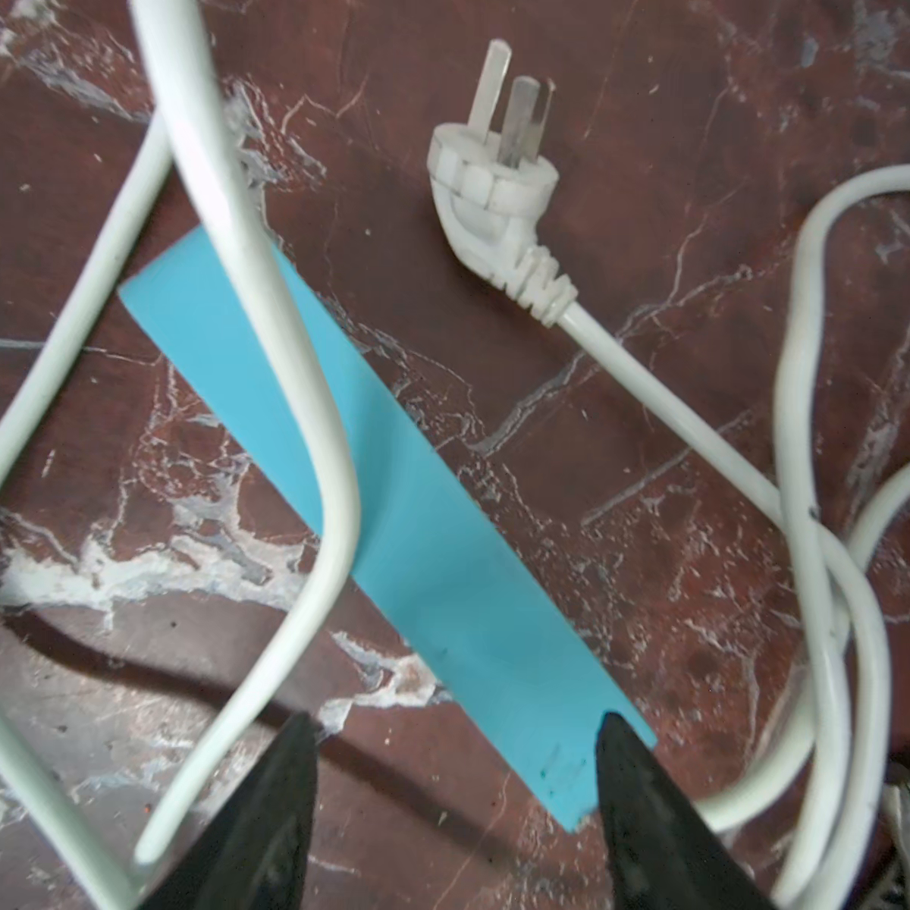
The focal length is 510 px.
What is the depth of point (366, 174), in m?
0.153
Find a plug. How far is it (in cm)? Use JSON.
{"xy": [493, 178], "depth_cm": 12.9}
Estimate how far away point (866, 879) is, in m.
0.191
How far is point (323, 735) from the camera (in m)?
0.165
